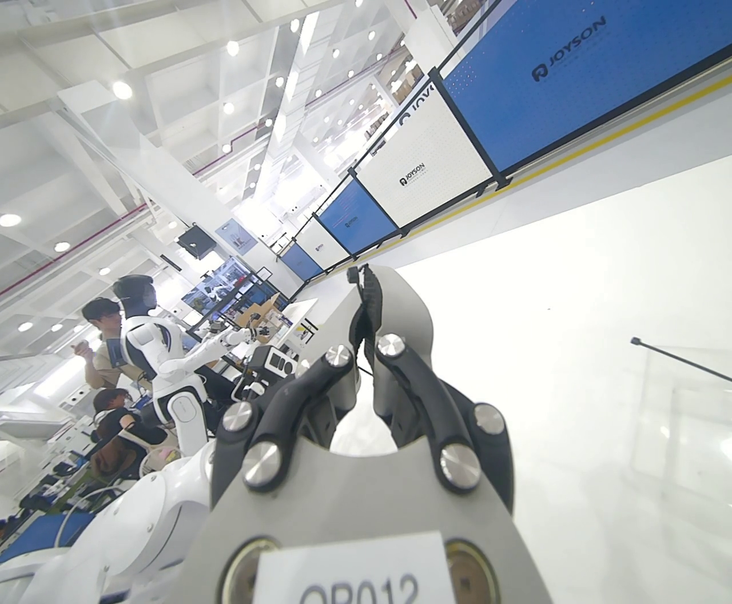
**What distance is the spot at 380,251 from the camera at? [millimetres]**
3638 millimetres

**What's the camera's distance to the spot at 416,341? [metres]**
0.095 metres

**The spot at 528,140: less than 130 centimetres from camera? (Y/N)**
N

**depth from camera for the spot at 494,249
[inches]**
19.9 inches

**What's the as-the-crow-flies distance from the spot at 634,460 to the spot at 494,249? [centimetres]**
38.6 centimetres

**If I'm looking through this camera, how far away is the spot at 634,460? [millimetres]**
181 millimetres

